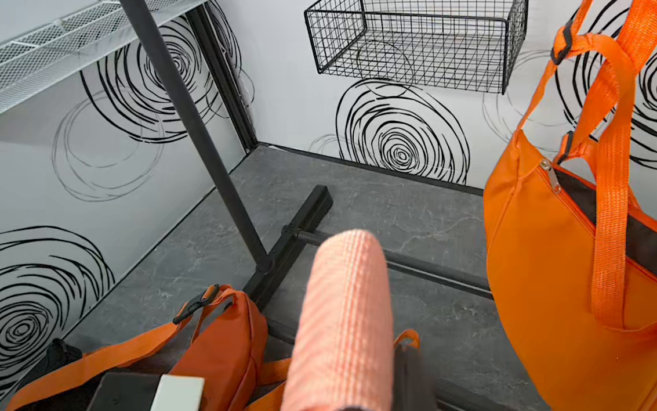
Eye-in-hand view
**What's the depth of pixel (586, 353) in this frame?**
33.7 centimetres

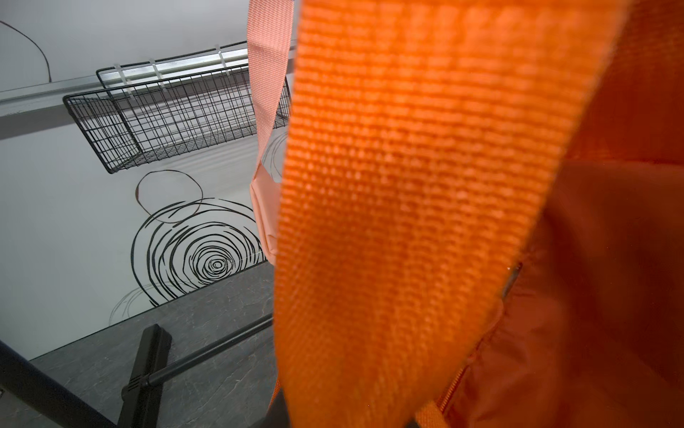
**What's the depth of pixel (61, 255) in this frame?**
48.3 centimetres

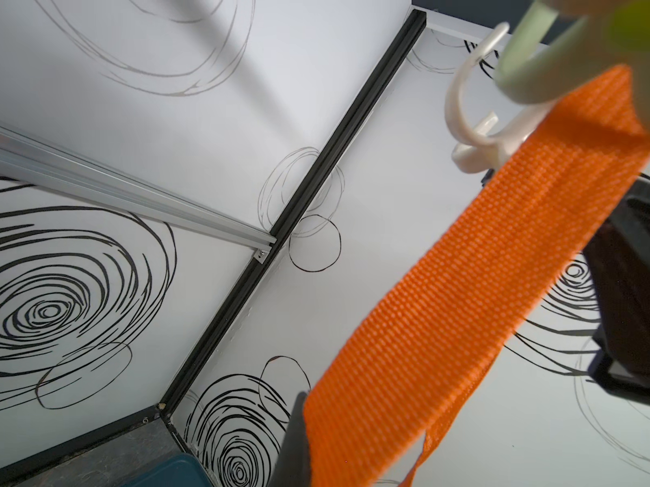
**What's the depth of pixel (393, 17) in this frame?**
52.3 centimetres

